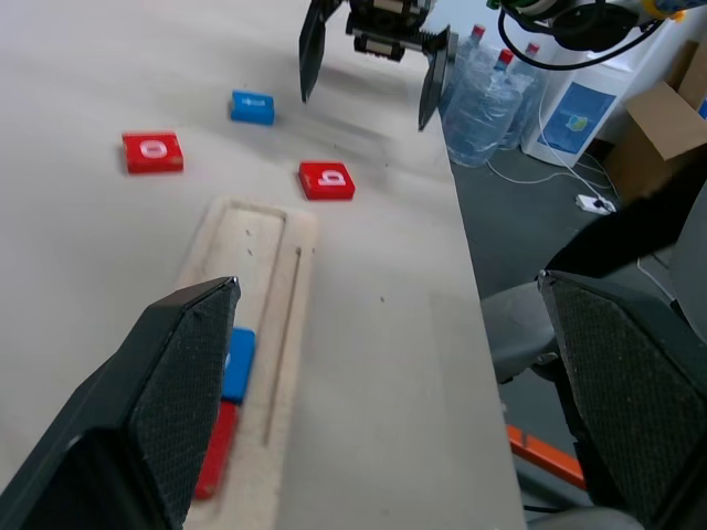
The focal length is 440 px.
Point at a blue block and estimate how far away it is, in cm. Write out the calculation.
Position in the image: (251, 106)
Endpoints: (230, 105), (275, 111)
Size in the image = √((275 − 230)² + (111 − 105)²) = 45 px
Real size ≈ 3.2 cm
Distance = focal length × real size / size in the image = 440 × 3.2 / 45 = 31.3 cm
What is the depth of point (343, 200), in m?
0.280
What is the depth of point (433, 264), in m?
0.260
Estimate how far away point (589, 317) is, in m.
0.082
